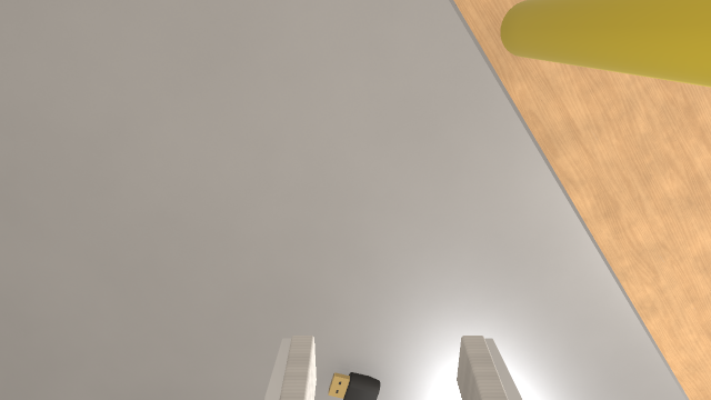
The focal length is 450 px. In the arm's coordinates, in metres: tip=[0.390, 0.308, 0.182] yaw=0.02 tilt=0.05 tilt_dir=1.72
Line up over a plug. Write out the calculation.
Plug: pixel (353, 387)
Where the gripper would land: (377, 246)
Offset right in the picture ~ -0.013 m
Offset up in the picture ~ -0.081 m
Picture right, in the arm's axes = (cos(yaw), sin(yaw)) = (cos(0.02), sin(0.02)) = (1.000, 0.020)
Picture up, in the arm's axes = (-sin(yaw), cos(yaw)) = (-0.020, 1.000)
Move = offset right * picture right + offset up * picture up = -0.013 * (1.000, 0.020) + (-0.081) * (-0.020, 1.000) = (-0.011, -0.081) m
Goal = tip + move = (0.390, 0.308) + (-0.011, -0.081) = (0.379, 0.227) m
Distance to move = sqrt((-0.011)**2 + (-0.081)**2) = 0.082 m
Lined up before the move (within 0.02 m)? 0.082 >= 0.02, so no
